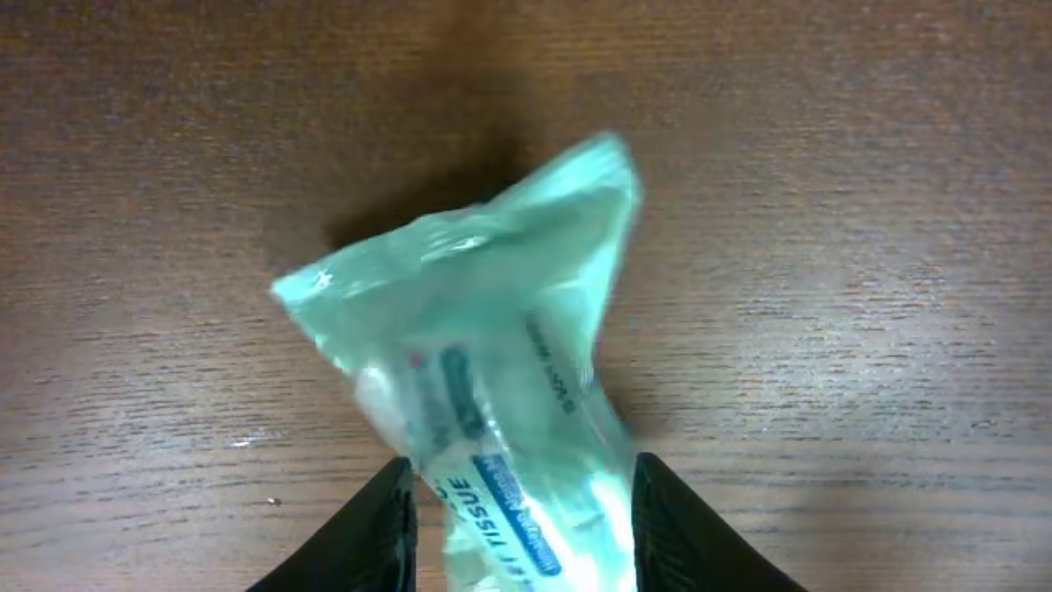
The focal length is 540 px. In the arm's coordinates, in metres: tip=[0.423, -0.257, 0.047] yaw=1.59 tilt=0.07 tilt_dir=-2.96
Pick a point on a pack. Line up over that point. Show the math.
Pack: pixel (492, 362)
Spot straight below the gripper: (522, 481)
Error right in the picture ≈ -0.006 m
Error up in the picture ≈ 0.020 m
Picture right, in the arm's axes = (cos(yaw), sin(yaw)) = (cos(1.59), sin(1.59)) = (-0.019, 1.000)
Picture up, in the arm's axes = (-sin(yaw), cos(yaw)) = (-1.000, -0.019)
Move = error right × picture right + error up × picture up = -0.006 × (-0.019, 1.000) + 0.020 × (-1.000, -0.019) = (-0.020, -0.006) m
Target = tip + move = (0.423, -0.257) + (-0.020, -0.006) = (0.403, -0.263) m
Distance to move = √((-0.020)² + (-0.006)²) = 0.021 m
Lined up already (within 0.02 m)? 0.021 ≥ 0.02, so no
